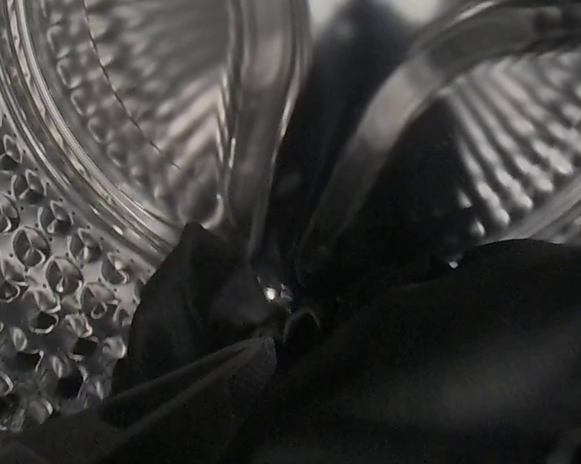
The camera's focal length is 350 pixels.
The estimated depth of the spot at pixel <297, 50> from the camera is 16cm.
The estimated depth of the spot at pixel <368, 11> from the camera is 14cm.
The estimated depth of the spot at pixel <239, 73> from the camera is 18cm.
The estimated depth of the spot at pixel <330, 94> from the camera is 17cm.
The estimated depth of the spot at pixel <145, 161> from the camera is 26cm.
